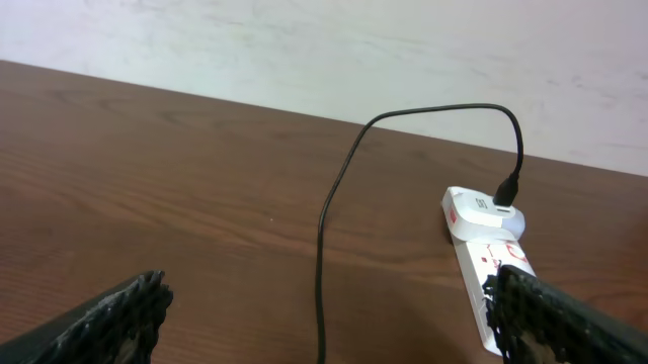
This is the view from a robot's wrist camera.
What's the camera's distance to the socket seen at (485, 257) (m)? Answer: It's 0.305 m away.
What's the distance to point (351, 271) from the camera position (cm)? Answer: Around 30.8 cm.
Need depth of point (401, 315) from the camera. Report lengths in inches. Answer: Looks like 10.8 in.
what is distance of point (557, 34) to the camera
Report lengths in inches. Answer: Depth: 19.5 in.
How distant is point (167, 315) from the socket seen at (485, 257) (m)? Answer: About 0.293 m.
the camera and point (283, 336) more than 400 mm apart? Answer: no
